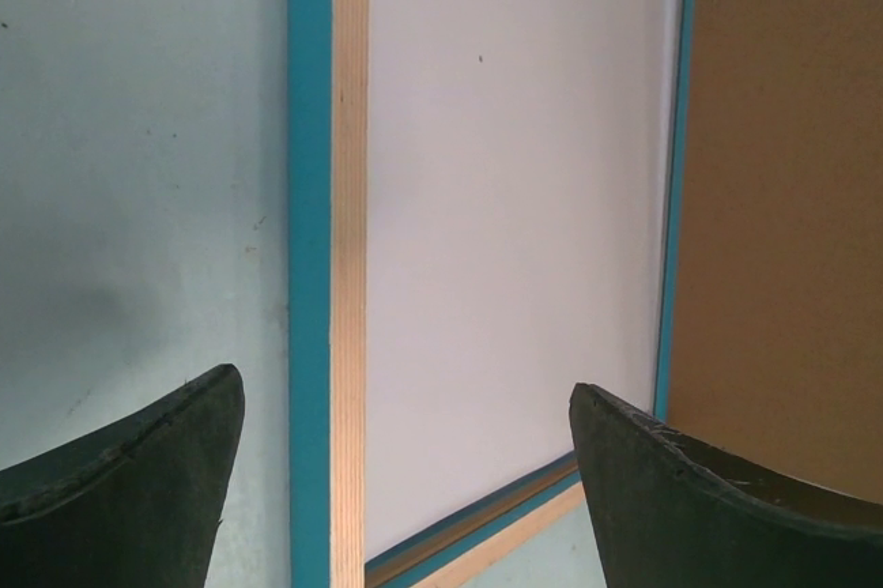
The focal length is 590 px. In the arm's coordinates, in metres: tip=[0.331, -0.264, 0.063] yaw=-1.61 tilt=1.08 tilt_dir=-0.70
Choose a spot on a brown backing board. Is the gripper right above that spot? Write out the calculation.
Brown backing board: pixel (829, 350)
Going straight down, the gripper lands at: (273, 372)
Error right in the image ≈ 0.323 m
Error up in the image ≈ -0.020 m (measured parallel to the ground, though from here the point appears above the landing spot)
Image right, in the arm's axes = (cos(yaw), sin(yaw)) = (cos(-1.61), sin(-1.61)) = (-0.039, -0.999)
Image up, in the arm's axes = (-sin(yaw), cos(yaw)) = (0.999, -0.039)
Move = error right · image right + error up · image up = 0.323 · (-0.039, -0.999) + (-0.020) · (0.999, -0.039) = (-0.033, -0.322) m
Goal = tip + move = (0.331, -0.264) + (-0.033, -0.322) = (0.298, -0.586) m
Length of the move = √((-0.033)² + (-0.322)²) = 0.324 m
Lined up (within 0.02 m)? 0.324 ≥ 0.02, so no
